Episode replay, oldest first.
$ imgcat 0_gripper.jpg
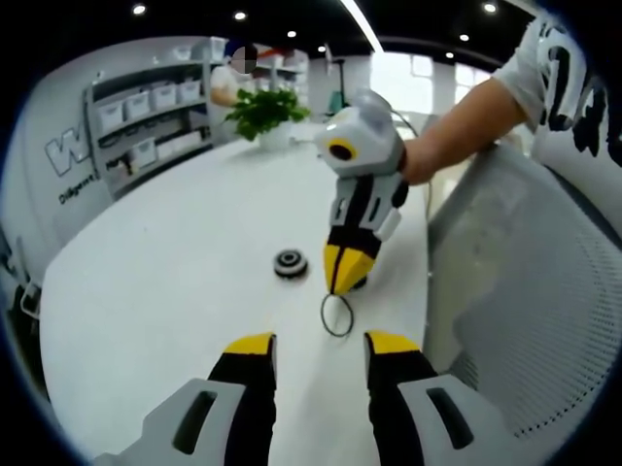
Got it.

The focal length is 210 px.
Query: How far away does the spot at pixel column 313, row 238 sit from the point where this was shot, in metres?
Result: 0.317 meters
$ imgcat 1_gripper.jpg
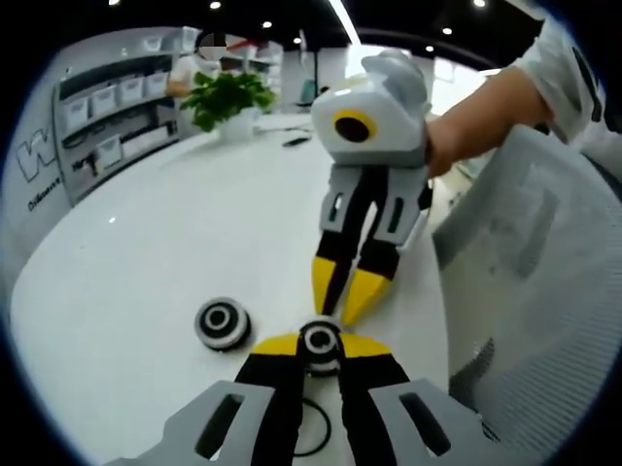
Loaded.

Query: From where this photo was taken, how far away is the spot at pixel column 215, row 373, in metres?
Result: 0.112 meters
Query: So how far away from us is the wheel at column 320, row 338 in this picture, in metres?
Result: 0.127 meters
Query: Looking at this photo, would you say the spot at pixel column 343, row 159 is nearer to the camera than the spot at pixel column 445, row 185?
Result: yes
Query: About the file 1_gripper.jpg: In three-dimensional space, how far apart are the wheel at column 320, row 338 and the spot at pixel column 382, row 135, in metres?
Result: 0.139 meters
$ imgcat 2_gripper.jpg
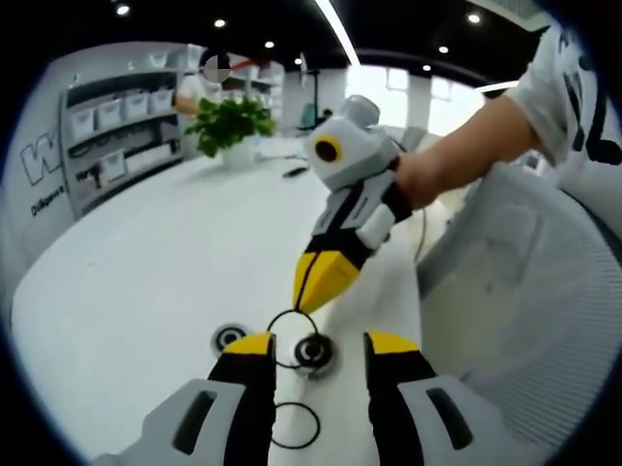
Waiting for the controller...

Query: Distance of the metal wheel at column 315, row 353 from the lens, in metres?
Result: 0.153 meters
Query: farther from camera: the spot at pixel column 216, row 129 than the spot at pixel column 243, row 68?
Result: no
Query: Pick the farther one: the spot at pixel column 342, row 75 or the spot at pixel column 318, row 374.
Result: the spot at pixel column 342, row 75
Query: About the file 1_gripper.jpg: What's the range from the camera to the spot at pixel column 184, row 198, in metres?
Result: 0.323 meters
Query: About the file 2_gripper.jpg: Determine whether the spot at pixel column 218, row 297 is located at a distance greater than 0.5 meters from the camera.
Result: no
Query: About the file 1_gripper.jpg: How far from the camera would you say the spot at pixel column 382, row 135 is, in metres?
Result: 0.115 meters
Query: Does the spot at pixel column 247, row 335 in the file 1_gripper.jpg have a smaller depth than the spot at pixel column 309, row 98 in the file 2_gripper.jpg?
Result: yes
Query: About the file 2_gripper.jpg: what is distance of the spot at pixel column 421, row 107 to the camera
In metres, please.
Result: 3.727 meters
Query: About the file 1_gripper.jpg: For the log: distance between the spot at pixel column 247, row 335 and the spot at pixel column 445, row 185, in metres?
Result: 2.785 meters
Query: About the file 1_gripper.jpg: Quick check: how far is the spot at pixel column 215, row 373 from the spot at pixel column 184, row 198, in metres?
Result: 0.323 meters
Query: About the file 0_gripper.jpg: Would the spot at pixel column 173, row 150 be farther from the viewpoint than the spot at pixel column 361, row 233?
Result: yes
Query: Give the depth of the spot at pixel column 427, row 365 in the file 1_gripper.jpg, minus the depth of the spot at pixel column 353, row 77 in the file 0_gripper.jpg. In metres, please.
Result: -3.676 meters
